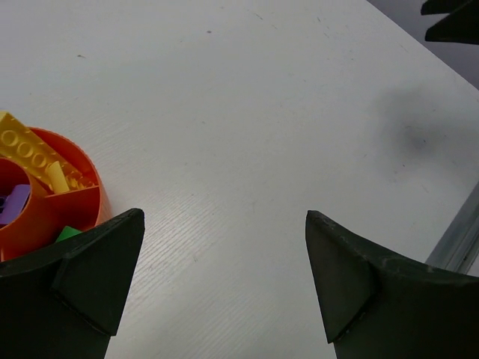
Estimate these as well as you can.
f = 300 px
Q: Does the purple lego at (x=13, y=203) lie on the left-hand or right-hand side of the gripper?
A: left
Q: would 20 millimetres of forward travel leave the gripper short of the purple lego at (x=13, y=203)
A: Yes
